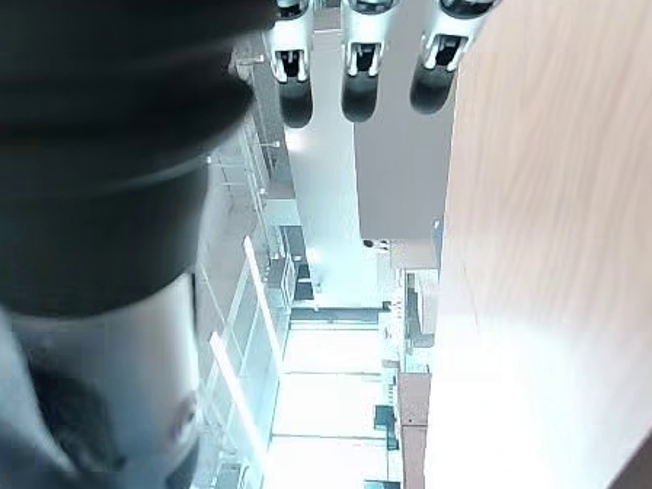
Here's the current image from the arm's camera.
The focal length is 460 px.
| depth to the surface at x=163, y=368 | 7.8 cm |
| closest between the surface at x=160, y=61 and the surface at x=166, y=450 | the surface at x=160, y=61 |
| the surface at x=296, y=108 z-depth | 19.4 cm |
